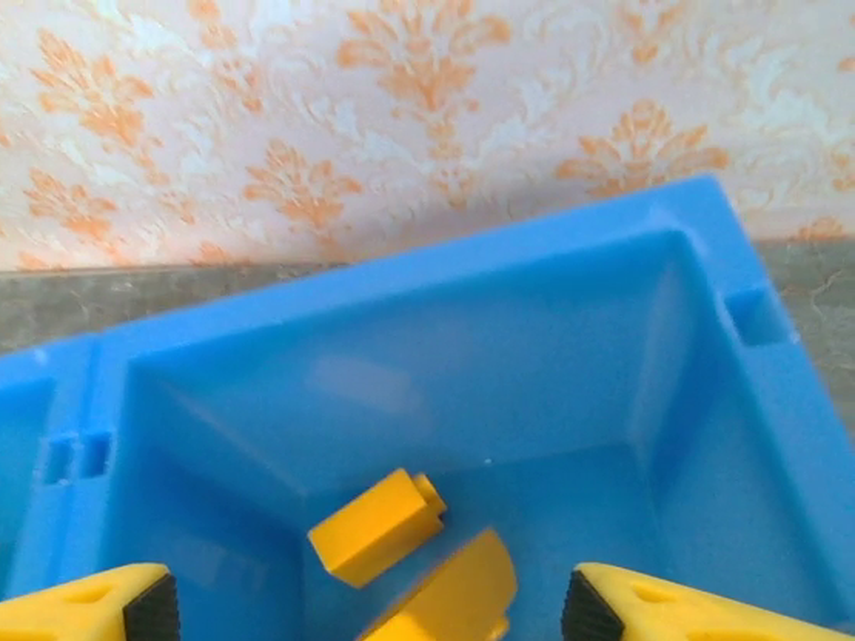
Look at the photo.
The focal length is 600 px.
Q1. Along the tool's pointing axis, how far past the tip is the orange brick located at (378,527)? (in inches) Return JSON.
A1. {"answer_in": 3.3}

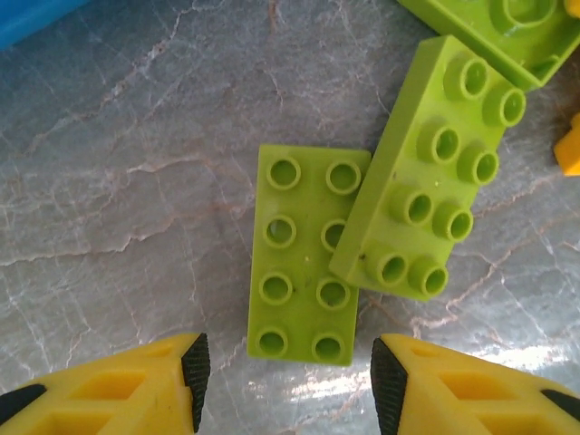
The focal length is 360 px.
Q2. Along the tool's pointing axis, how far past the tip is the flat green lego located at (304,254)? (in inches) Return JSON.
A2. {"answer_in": 0.7}

